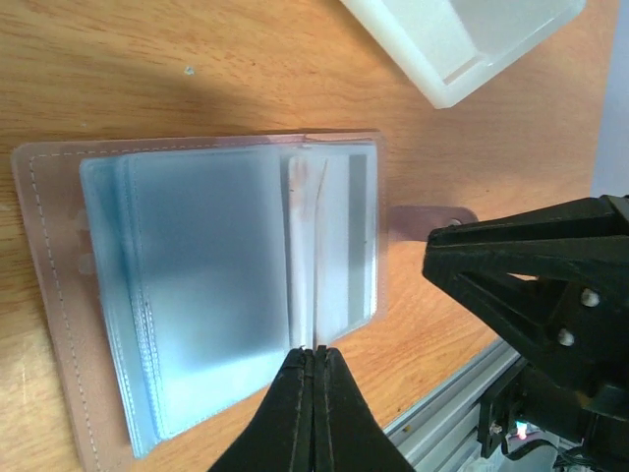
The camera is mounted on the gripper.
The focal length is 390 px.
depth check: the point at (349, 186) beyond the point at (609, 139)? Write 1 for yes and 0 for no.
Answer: 0
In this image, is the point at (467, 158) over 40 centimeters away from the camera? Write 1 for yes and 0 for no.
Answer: 0
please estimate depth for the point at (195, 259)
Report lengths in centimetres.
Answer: 12.8 centimeters
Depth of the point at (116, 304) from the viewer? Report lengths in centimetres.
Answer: 11.3 centimeters
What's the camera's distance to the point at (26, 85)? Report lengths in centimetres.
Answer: 9.8 centimeters
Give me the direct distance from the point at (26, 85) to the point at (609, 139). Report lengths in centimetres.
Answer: 72.0 centimeters
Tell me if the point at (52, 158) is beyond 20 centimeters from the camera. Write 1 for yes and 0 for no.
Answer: 0
